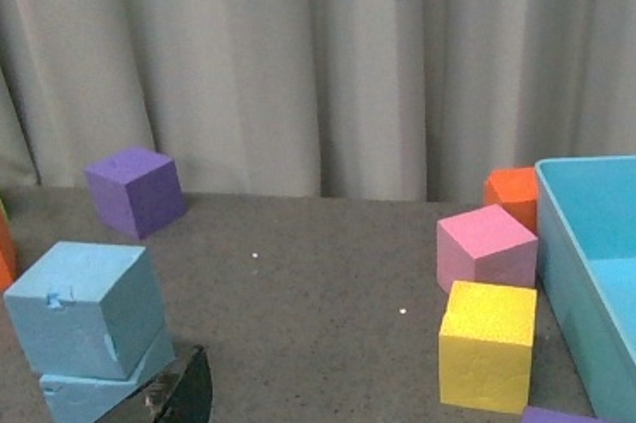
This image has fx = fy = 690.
will need to grip the blue block at (86,307), how wide is it -> 8.8 centimetres
